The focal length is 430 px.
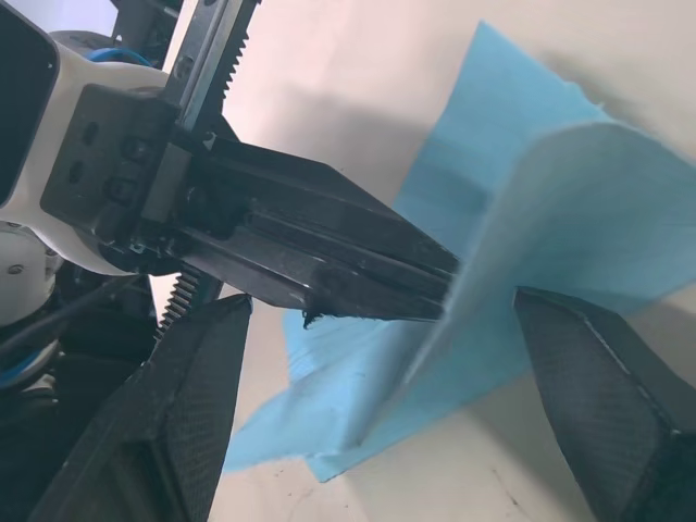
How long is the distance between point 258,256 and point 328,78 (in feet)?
0.46

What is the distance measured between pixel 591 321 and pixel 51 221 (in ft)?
0.40

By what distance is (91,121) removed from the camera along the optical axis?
10.0 centimetres

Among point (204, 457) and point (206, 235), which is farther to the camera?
point (206, 235)

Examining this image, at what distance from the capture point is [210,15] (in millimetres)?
106

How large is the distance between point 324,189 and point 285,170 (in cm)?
1.4

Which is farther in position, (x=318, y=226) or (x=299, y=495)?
(x=299, y=495)

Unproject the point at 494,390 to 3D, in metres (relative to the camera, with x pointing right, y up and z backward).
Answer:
(0.033, -0.030, -0.096)

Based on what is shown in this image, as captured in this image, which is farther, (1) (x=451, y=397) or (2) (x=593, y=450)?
(1) (x=451, y=397)

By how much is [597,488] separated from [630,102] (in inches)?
3.06

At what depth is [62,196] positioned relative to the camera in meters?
0.10

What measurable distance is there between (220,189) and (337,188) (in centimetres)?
3.6

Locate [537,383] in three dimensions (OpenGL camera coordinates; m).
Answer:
(0.038, -0.025, -0.086)

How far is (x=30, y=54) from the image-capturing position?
0.09 m

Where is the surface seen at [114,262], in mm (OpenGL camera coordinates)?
(-64, -1, -116)

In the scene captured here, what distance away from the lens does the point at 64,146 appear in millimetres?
101

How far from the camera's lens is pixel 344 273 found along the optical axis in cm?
8.3

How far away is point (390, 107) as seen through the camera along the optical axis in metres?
0.16

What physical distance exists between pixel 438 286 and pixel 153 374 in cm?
5.3

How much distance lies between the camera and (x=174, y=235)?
0.355 ft

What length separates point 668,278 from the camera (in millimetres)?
81
